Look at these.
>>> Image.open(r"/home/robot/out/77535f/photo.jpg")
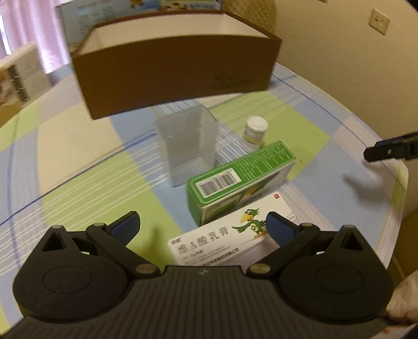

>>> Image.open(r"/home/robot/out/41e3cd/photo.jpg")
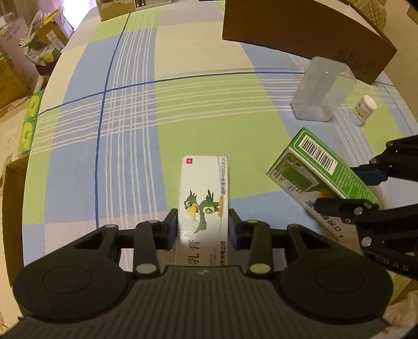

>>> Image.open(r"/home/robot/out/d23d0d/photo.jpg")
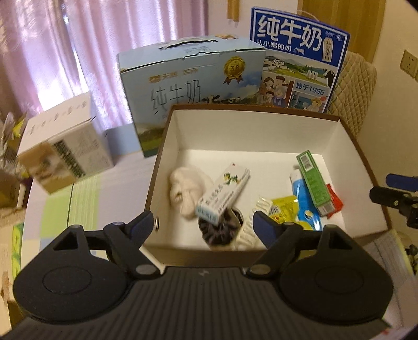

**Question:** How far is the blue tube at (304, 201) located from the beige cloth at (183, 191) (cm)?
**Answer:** Approx. 22.1 cm

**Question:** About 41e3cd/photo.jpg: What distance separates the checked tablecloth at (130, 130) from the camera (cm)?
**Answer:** Approx. 21.2 cm

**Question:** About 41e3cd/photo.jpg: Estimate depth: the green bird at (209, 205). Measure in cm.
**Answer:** Approx. 15.2 cm

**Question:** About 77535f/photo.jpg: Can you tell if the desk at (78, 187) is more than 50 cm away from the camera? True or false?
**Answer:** False

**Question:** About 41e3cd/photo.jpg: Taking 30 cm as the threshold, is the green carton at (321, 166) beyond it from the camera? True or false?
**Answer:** False

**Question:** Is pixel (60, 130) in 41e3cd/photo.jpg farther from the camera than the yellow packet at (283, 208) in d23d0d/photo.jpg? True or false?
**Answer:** False

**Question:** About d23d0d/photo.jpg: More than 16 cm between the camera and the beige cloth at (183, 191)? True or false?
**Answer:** True

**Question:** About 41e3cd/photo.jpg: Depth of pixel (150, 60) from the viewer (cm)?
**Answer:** Approx. 26.3 cm

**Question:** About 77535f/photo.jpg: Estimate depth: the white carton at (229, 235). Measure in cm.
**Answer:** Approx. 17.1 cm

